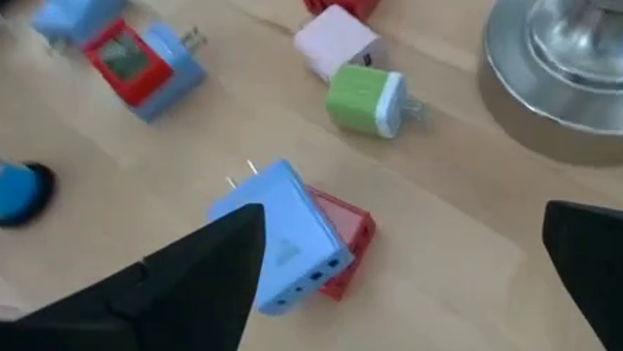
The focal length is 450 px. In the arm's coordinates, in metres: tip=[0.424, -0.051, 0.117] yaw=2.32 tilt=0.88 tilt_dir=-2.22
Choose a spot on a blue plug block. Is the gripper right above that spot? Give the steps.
Blue plug block: at (289, 239)
Going straight down, the gripper lands at: (444, 312)
Gap right in the picture ≈ -0.062 m
Gap up in the picture ≈ 0.023 m
Picture right, in the arm's axes = (cos(yaw), sin(yaw)) = (cos(2.32), sin(2.32)) = (-0.681, 0.732)
Picture up, in the arm's axes = (-sin(yaw), cos(yaw)) = (-0.732, -0.681)
Move = gap right × picture right + gap up × picture up = -0.062 × (-0.681, 0.732) + 0.023 × (-0.732, -0.681) = (0.025, -0.061) m
Goal = tip + move = (0.424, -0.051) + (0.025, -0.061) = (0.449, -0.112) m
Distance to move = √(0.025² + (-0.061)²) = 0.066 m
Lined up (within 0.02 m)? 0.066 ≥ 0.02, so no
